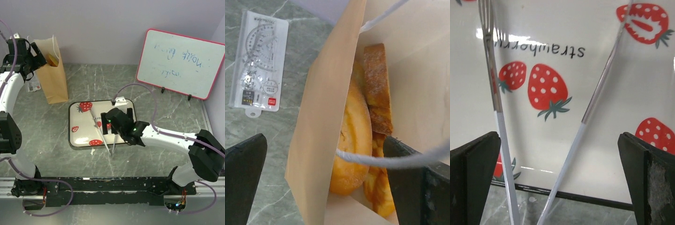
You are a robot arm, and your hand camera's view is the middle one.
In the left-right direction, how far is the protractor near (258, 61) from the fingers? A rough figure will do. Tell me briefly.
Roughly 127 millimeters to the left for the protractor near (258, 61).
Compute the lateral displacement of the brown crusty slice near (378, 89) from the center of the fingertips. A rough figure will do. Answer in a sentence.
It's 54 millimeters to the right.
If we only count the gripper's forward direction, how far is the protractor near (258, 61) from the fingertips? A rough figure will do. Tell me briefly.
About 217 millimeters along the axis.
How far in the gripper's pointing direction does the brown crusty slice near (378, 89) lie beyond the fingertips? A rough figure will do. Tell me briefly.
73 millimeters along the approach axis.
